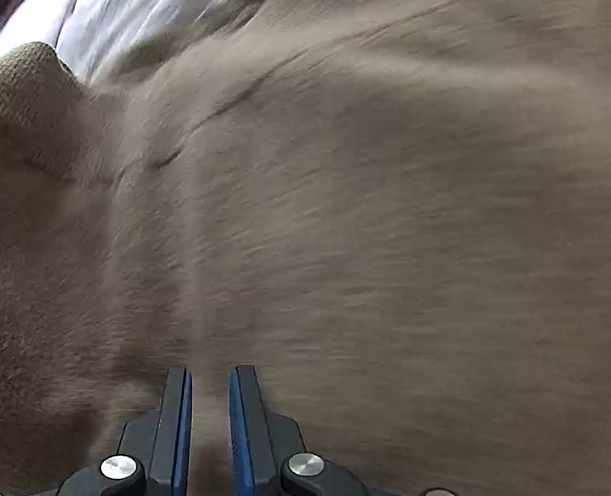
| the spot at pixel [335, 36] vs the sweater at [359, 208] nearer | The sweater at [359, 208] |
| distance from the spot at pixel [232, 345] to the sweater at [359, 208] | 6 cm |
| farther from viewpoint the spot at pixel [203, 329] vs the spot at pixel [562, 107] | The spot at pixel [203, 329] |
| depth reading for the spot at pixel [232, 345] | 13 cm |
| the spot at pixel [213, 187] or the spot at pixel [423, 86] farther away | The spot at pixel [213, 187] |
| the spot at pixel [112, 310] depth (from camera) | 15 cm |
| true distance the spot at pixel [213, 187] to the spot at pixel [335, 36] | 8 cm |
